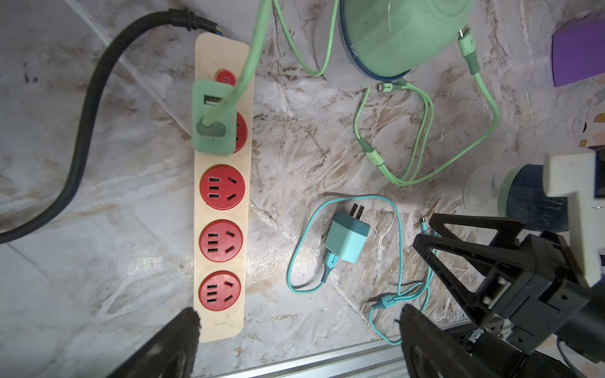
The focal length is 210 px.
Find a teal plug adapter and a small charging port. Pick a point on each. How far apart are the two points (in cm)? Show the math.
Teal plug adapter: pixel (347, 234), depth ≈ 23.0 cm
Small charging port: pixel (211, 100), depth ≈ 12.8 cm
Gap in the image plane ≈ 14.1 cm
Depth gap = 23.0 - 12.8 = 10.2 cm
Total distance = √(gap in the image plane² + depth gap²) = √(14.1² + 10.2²) = 17.4 cm
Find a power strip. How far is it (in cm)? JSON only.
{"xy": [221, 183], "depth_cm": 17.9}
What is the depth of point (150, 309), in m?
0.20
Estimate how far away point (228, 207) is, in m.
0.18
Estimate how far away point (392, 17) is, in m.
0.14
